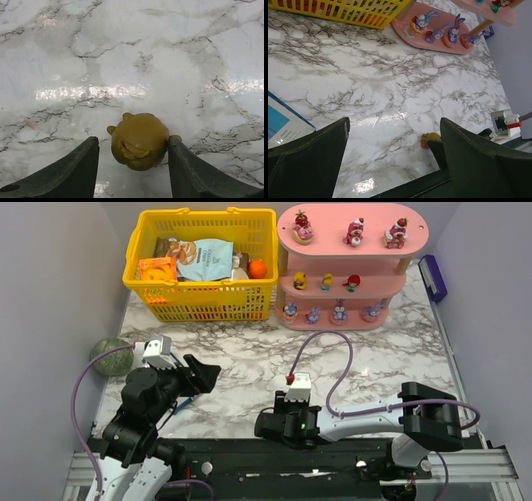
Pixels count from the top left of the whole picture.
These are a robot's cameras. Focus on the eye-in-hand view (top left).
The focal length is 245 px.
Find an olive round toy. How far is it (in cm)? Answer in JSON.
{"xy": [138, 140], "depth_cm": 14.2}
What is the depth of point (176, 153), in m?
0.116
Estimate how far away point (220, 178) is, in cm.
8.4
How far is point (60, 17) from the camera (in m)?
0.205
